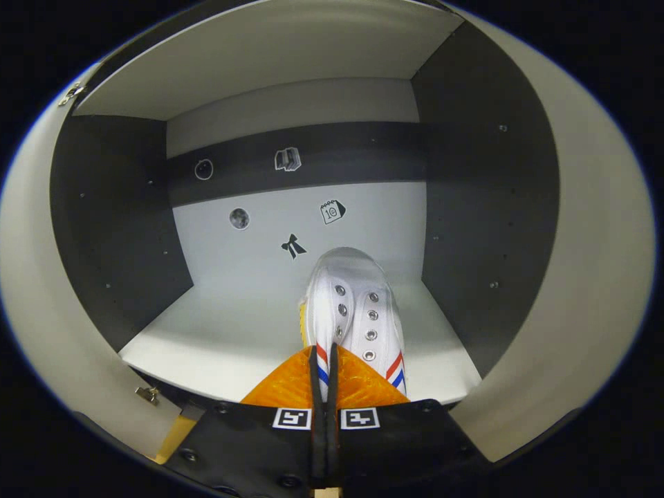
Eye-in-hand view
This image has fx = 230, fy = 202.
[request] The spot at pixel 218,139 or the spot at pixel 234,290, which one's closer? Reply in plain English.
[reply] The spot at pixel 218,139 is the nearer one.
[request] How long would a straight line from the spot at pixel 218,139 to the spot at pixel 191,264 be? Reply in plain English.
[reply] Roughly 30.4 centimeters in a straight line.
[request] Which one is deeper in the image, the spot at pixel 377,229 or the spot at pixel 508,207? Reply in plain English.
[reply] The spot at pixel 377,229 lies farther out.
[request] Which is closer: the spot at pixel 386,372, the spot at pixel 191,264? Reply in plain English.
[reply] Looks like the spot at pixel 386,372.
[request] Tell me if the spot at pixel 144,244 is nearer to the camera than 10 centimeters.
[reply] Nope.
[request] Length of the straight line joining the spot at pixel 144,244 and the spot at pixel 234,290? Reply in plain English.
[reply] Just about 21.7 centimeters.
